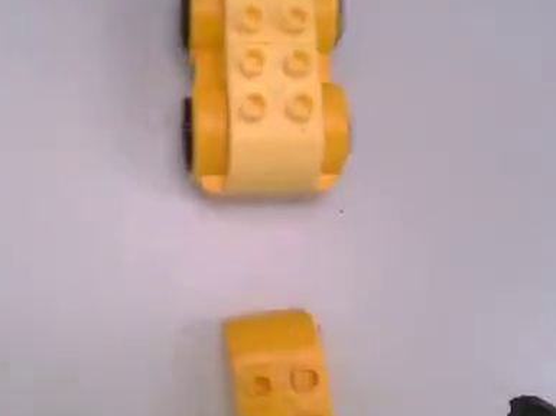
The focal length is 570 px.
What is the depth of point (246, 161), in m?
0.191
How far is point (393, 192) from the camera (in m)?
0.229
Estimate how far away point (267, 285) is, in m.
0.218
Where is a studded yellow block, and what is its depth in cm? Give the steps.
Position in the image: (273, 347)
Edges: (235, 407), (328, 393)
Apparent span = √((328 − 235)² + (407 − 393)²) = 94 px
Real span ≈ 3.2 cm
Depth = focal length × real span ÷ apparent span = 570 × 3.2 ÷ 94 = 19.4 cm
